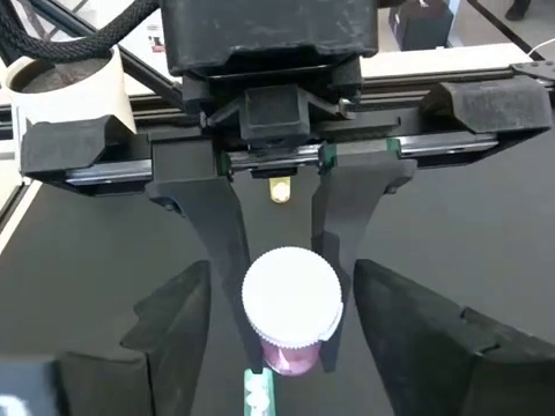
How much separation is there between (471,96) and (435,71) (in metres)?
0.513

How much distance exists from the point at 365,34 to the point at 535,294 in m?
0.345

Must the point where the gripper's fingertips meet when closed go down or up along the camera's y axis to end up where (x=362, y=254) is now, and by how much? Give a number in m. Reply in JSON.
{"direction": "down", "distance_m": 0.027}

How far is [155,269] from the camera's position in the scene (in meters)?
0.371

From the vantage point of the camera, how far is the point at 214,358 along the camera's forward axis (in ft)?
1.012

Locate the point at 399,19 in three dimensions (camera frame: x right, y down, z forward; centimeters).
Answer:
(79.8, -124.8, 253.1)

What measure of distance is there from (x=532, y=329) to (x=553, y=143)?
0.271m

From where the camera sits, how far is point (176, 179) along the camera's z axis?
0.446 feet

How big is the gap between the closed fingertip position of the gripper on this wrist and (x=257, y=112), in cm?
5.6

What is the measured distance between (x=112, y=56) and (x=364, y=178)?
0.395 metres

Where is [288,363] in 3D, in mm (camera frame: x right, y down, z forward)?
(3, 51, 122)

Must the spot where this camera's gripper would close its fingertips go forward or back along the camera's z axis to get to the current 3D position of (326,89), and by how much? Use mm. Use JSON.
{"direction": "forward", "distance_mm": 27}

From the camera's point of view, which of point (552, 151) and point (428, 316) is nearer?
point (428, 316)

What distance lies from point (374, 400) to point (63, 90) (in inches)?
15.66

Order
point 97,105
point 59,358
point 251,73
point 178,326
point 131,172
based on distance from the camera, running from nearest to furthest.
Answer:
point 59,358, point 178,326, point 251,73, point 131,172, point 97,105

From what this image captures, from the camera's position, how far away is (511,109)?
13.1cm

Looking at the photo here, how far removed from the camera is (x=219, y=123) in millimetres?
141

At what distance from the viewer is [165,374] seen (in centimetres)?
6.3

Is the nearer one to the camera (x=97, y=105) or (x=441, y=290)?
(x=441, y=290)

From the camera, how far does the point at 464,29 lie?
2650mm

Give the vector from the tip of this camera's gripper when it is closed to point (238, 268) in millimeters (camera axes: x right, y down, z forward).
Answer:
(-16, 4, 34)

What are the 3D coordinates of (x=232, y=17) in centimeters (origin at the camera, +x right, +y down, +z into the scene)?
(-1.1, -4.6, 8.9)

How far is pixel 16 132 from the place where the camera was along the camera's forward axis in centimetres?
46.7

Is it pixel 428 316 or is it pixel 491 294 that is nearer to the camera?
pixel 428 316

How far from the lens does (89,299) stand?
349mm

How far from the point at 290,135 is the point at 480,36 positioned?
298.4 centimetres

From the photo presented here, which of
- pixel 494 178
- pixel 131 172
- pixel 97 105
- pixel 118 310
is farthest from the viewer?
pixel 494 178
